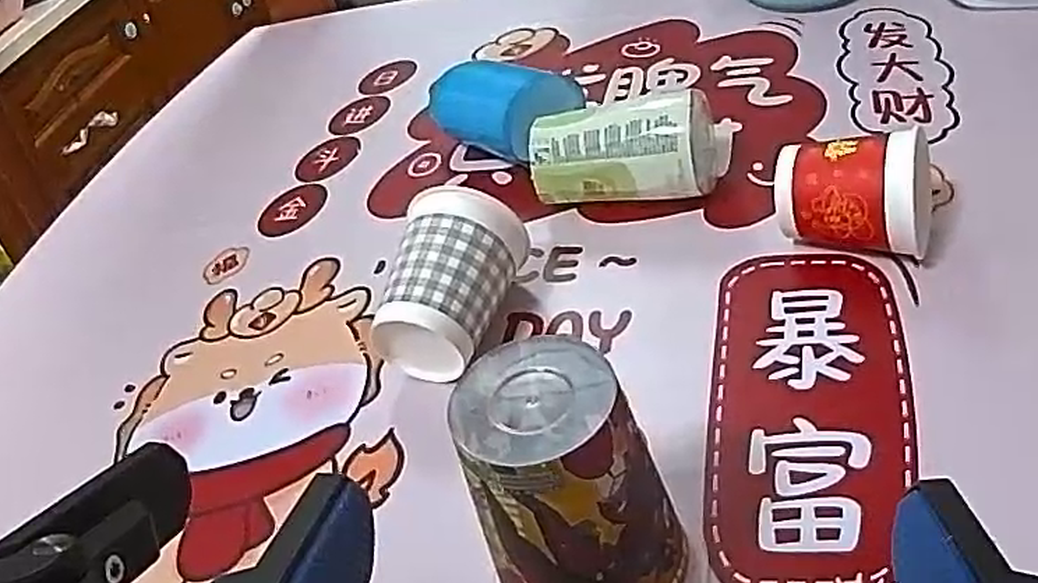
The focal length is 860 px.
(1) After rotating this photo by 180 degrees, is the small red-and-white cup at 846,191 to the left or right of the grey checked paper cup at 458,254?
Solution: left
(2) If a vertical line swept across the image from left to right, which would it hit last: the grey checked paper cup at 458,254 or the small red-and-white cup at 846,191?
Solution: the small red-and-white cup
